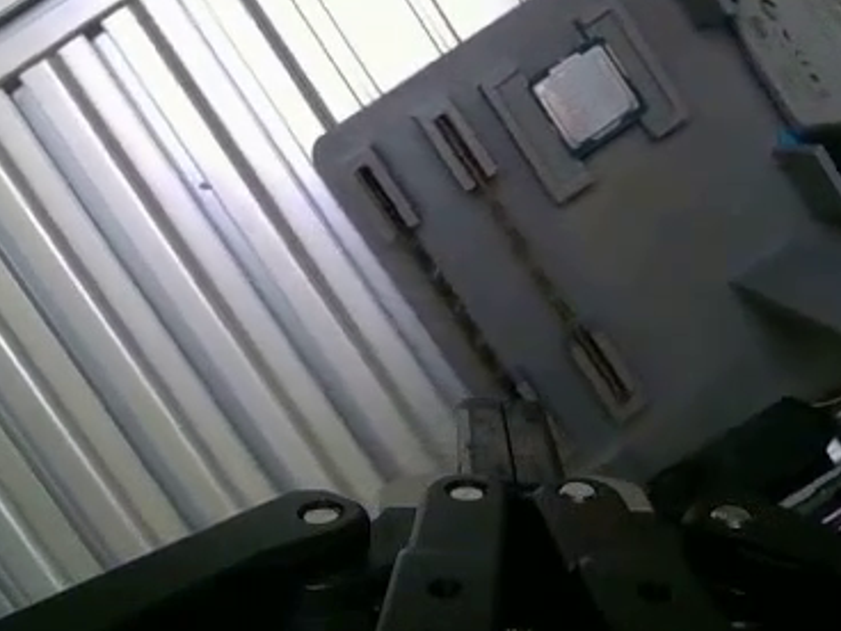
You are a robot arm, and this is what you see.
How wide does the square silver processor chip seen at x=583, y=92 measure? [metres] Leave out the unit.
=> 0.035
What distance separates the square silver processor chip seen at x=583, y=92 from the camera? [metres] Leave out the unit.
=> 0.358
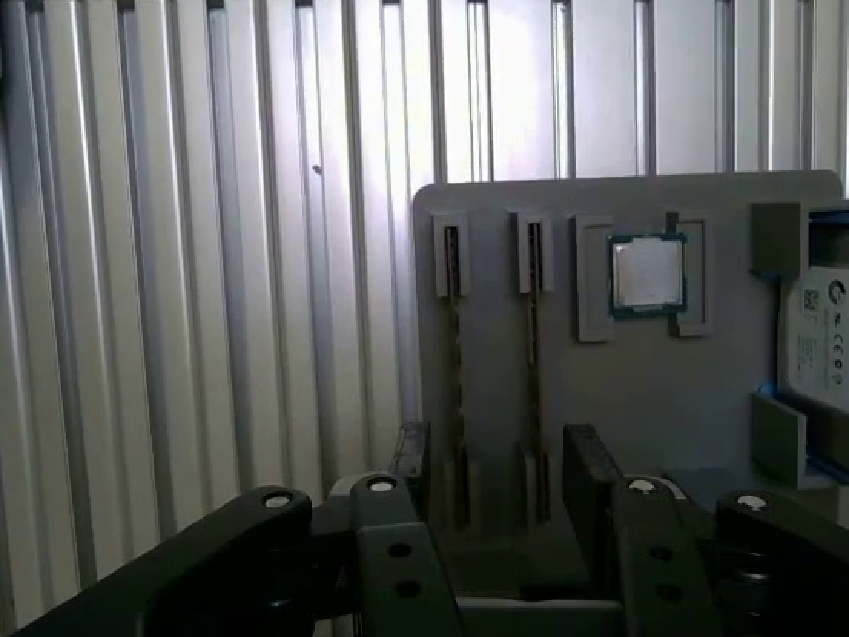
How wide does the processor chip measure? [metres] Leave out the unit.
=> 0.034
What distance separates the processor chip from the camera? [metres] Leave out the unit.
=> 0.275
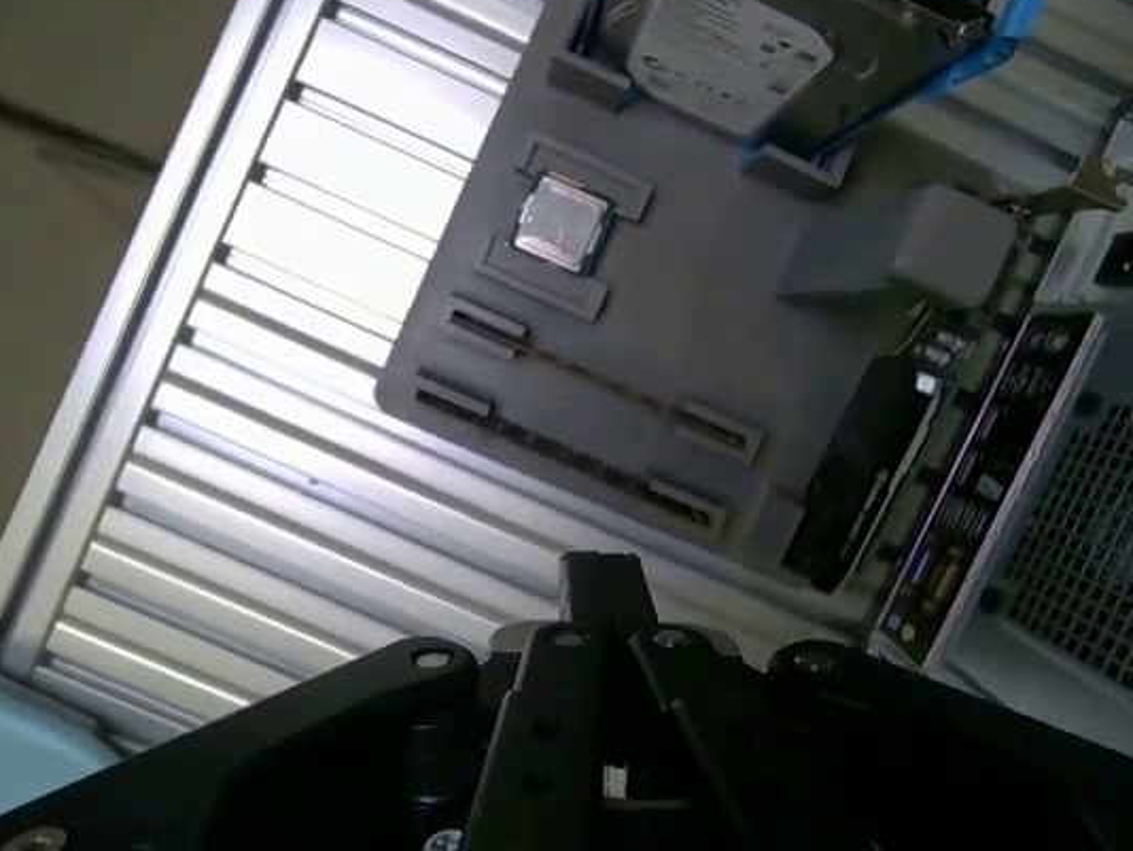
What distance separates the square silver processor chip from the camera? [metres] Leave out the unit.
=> 0.355
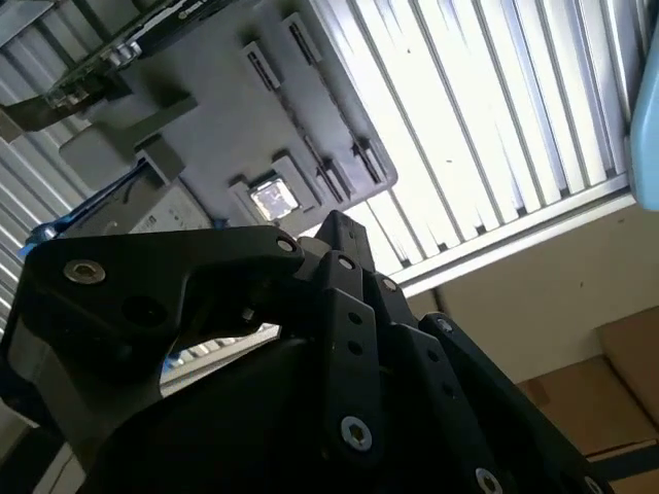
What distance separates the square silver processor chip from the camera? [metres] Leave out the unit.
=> 0.362
